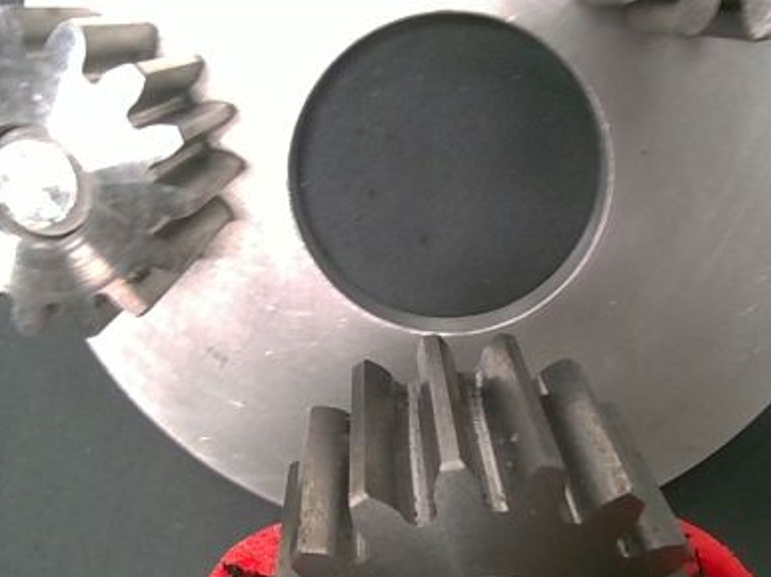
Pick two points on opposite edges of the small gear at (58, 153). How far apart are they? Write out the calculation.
Real size ≈ 3.9 cm
Edge pixels: (58, 10), (58, 314)
Size in the image = 314 - 10 = 304 px
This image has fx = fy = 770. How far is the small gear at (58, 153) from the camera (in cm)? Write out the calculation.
Depth = focal length * real size / size in the image = 770 * 3.9 / 304 = 9.9 cm
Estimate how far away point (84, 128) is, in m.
0.10
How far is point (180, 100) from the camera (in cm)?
11.2
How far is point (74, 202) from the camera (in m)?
0.10
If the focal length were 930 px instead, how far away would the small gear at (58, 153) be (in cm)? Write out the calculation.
Depth = focal length * real size / size in the image = 930 * 3.9 / 304 = 11.9 cm
